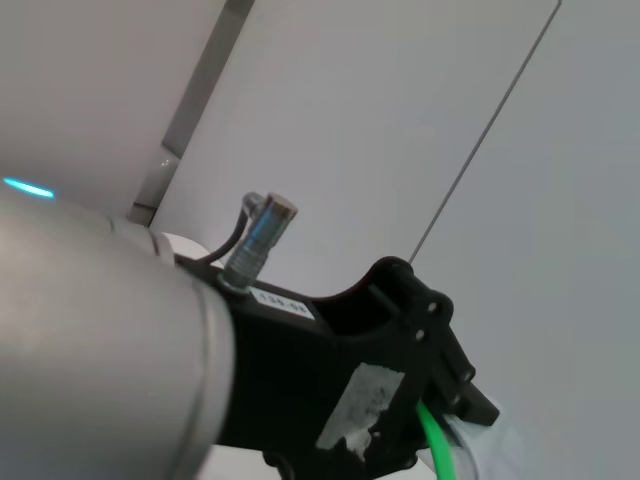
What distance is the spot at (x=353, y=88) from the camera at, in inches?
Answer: Around 25.1in.
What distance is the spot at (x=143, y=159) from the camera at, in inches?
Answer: Around 32.5in.
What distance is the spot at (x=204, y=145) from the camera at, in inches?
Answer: Around 33.2in.
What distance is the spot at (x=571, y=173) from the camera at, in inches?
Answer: Around 18.0in.
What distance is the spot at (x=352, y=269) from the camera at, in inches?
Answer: Around 23.7in.
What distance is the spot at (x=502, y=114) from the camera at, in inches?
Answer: Around 19.9in.
